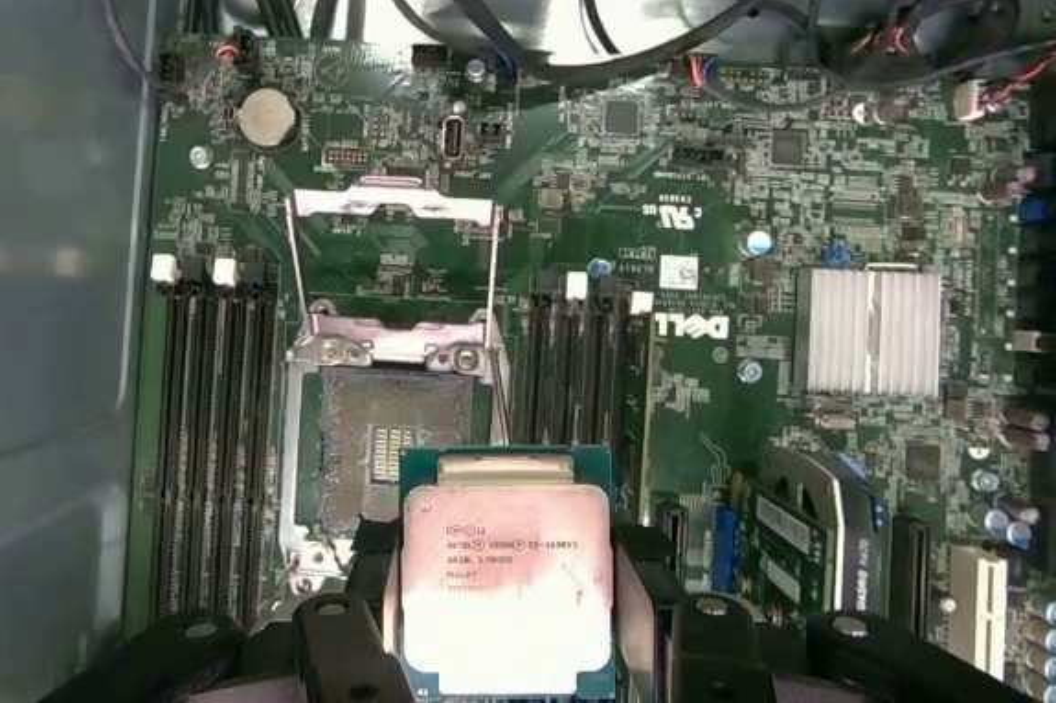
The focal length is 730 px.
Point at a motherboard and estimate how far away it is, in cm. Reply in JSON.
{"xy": [417, 245], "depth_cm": 25.5}
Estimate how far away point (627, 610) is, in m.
0.134
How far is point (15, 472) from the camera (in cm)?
19.2
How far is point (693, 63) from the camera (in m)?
0.237
